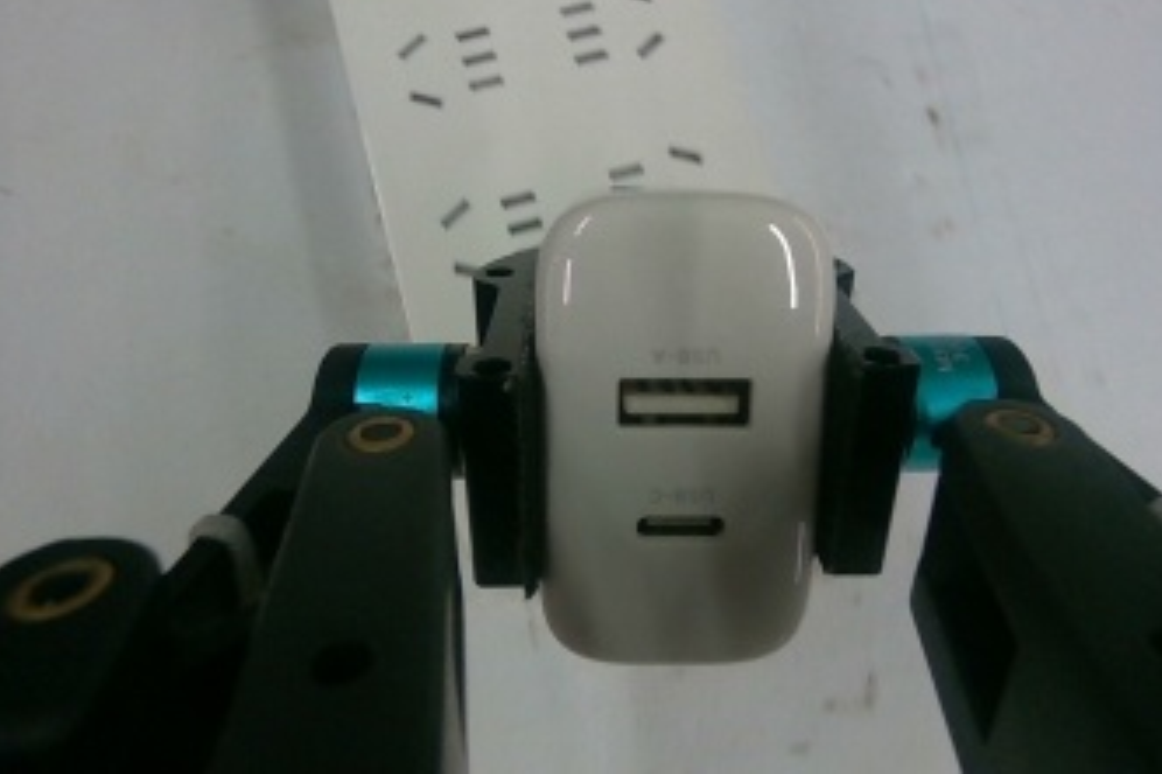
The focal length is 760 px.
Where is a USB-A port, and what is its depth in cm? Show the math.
Position in the image: (659, 401)
Endpoints: (621, 402), (747, 402)
Size in pixels = 747 − 621 = 126 px
Actual size ≈ 1.5 cm
Distance from the camera = focal length × actual size / size in pixels = 760 × 1.5 / 126 = 9.0 cm
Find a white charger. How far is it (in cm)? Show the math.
Position in the image: (684, 274)
Endpoints: (686, 194), (686, 660)
Size in pixels = 660 − 194 = 466 px
Actual size ≈ 5.8 cm
Distance from the camera = focal length × actual size / size in pixels = 760 × 5.8 / 466 = 9.5 cm
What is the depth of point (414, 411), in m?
0.079
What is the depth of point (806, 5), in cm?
21.3
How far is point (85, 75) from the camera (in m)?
0.204
